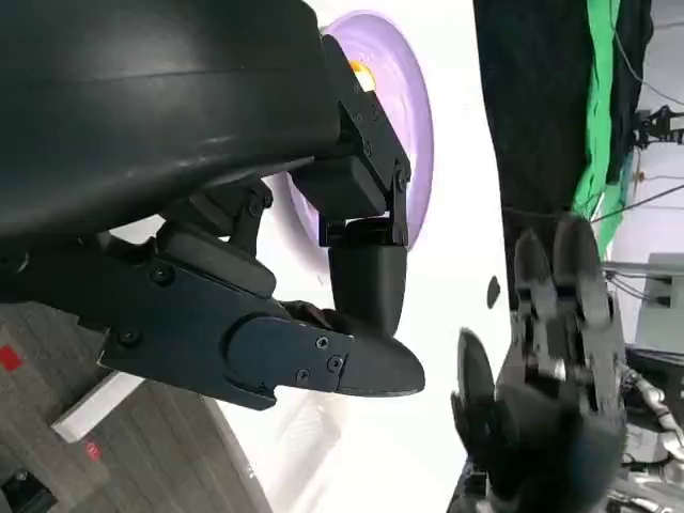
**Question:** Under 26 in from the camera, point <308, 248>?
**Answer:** yes

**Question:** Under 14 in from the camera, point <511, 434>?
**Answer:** yes

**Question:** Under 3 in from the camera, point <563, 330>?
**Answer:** no

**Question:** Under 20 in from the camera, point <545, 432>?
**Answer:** yes

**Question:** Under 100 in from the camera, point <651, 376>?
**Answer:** yes

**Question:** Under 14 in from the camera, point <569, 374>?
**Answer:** yes

